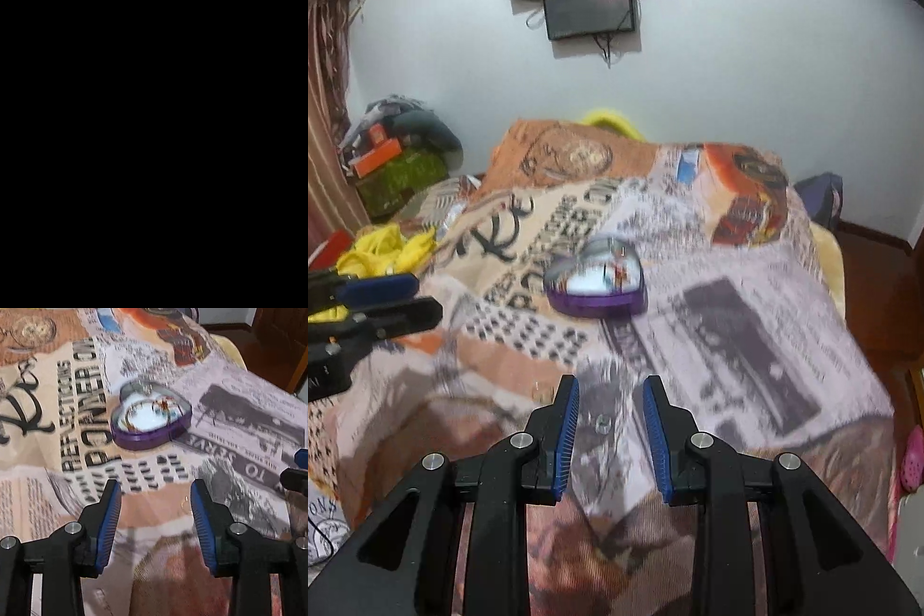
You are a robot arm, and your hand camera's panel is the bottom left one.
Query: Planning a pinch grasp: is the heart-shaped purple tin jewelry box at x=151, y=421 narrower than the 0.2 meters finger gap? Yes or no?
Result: yes
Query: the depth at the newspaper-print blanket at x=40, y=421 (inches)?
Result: 11
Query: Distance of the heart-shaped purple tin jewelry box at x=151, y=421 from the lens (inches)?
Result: 11
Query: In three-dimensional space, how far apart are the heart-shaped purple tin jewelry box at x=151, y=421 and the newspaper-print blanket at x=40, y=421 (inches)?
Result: 6
